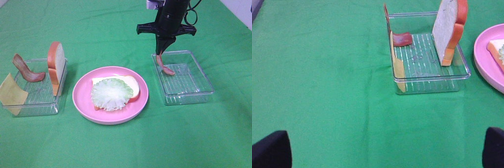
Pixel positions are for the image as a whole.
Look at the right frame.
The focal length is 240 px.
How far away from the fingertips is the plate near column 486, row 71?
~37.5 cm

